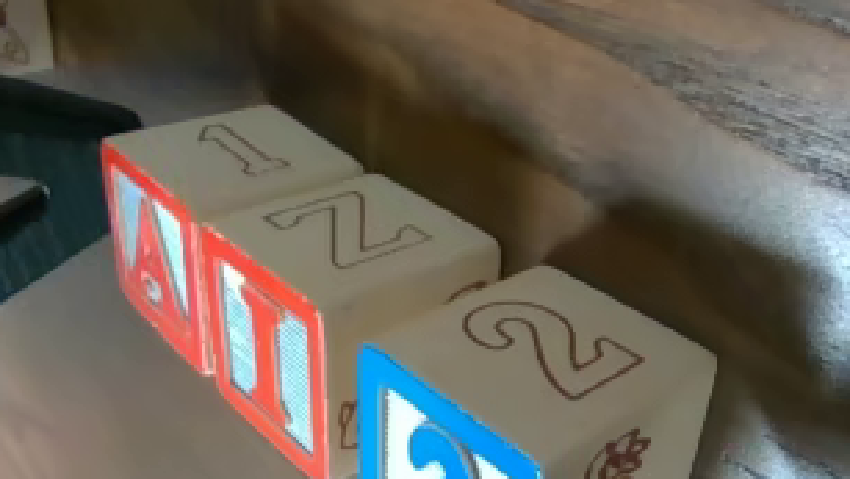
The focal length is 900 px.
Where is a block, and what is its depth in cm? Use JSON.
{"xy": [535, 394], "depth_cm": 9.3}
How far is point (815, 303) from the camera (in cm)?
9.1
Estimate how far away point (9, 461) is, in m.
0.458
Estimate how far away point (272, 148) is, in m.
0.140
